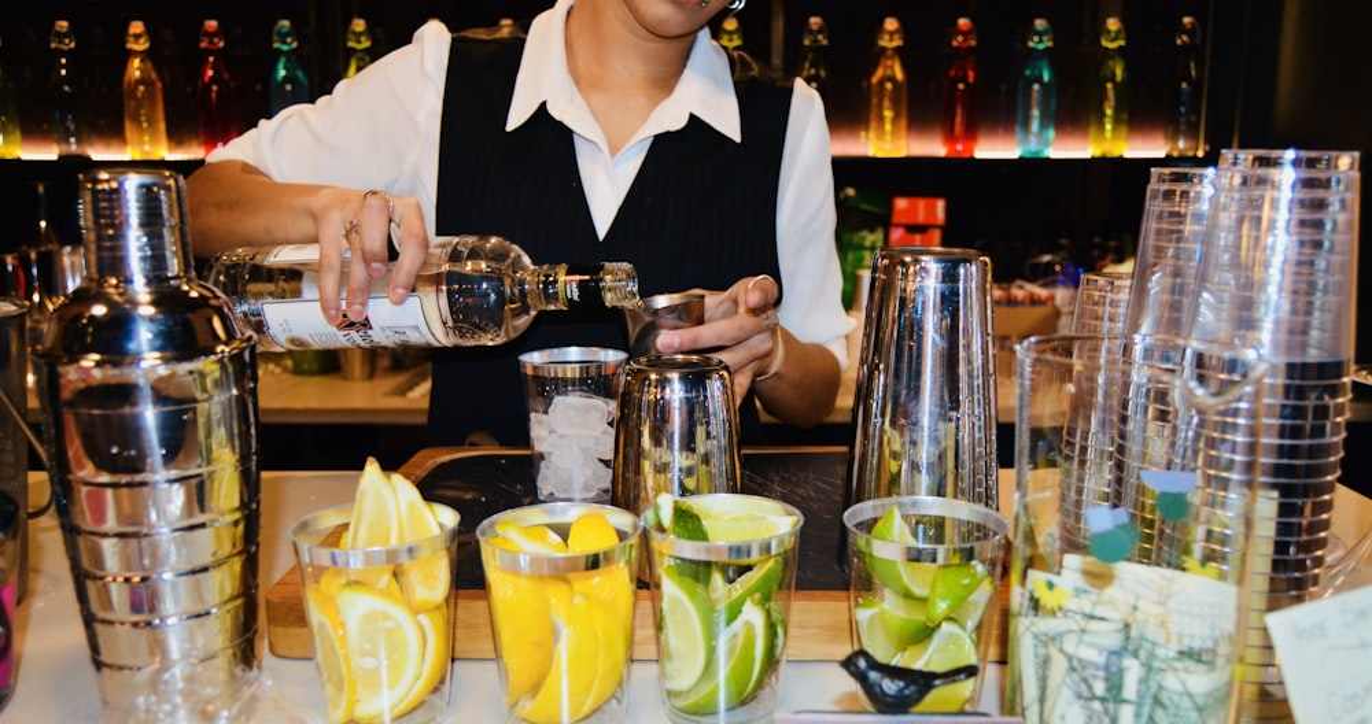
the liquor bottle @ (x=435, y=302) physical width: 3 inches
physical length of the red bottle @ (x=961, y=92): 9 inches
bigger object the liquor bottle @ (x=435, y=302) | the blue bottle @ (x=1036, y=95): the liquor bottle
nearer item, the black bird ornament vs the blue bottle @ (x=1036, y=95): the black bird ornament
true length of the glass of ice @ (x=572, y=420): 4 inches
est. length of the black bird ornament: 3 inches
